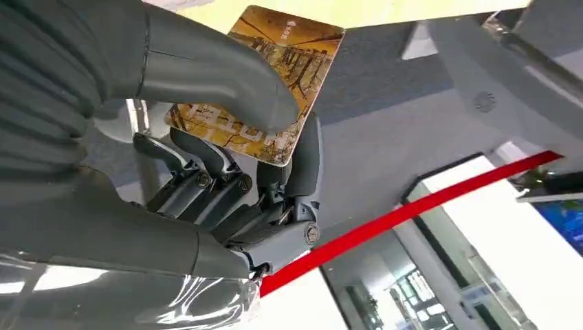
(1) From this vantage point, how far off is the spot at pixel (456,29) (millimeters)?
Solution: 1343mm
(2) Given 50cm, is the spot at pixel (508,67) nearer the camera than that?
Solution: nope
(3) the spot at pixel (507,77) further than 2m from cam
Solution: nope
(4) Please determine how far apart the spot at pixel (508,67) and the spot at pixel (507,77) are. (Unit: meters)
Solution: 0.071m
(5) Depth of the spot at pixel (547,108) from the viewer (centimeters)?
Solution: 110.1cm
